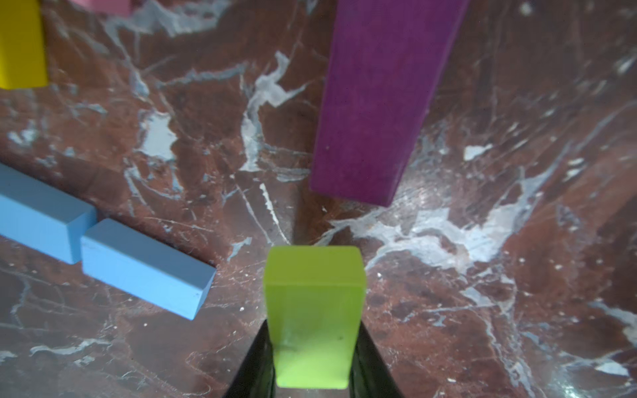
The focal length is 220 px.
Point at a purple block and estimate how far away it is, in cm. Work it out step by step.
Position in the image: (376, 103)
Opposite edges: (325, 87), (429, 104)
Apparent span = √((429 - 325)² + (104 - 87)²) = 105 px
Real span ≈ 2.8 cm
Distance from the camera = focal length × real span / apparent span = 220 × 2.8 / 105 = 5.9 cm
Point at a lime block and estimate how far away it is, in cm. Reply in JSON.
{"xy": [314, 296], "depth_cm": 6.4}
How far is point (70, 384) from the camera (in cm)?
24.7
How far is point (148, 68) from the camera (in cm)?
7.8
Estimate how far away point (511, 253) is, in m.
0.094
